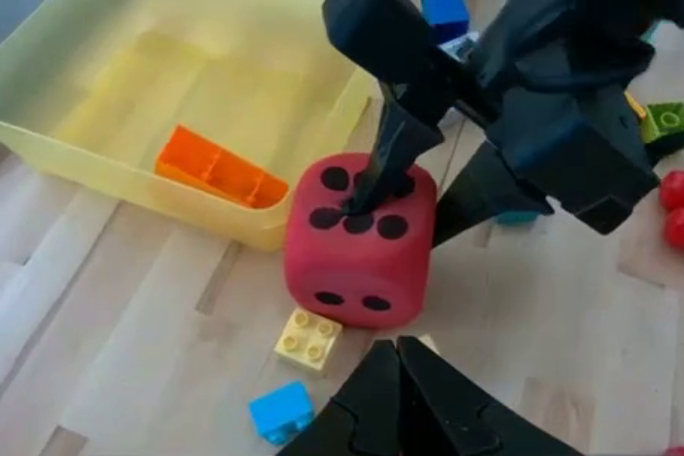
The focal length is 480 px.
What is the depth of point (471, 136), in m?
0.386
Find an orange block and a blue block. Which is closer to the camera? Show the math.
Orange block: pixel (221, 164), depth ≈ 31.8 cm
Blue block: pixel (280, 413), depth ≈ 26.4 cm
Compare the depths: 26.4 < 31.8
Closer to the camera: blue block
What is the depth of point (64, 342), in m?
0.317
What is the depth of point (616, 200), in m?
0.206
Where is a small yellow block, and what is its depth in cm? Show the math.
Location: (304, 339)
Endpoints: (284, 327), (332, 351)
Size in the image = √((332 - 284)² + (351 - 327)²) = 54 px
Real size ≈ 3.3 cm
Depth = focal length × real size / size in the image = 480 × 3.3 / 54 = 29.3 cm
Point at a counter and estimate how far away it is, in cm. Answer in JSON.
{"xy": [66, 371], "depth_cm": 30.9}
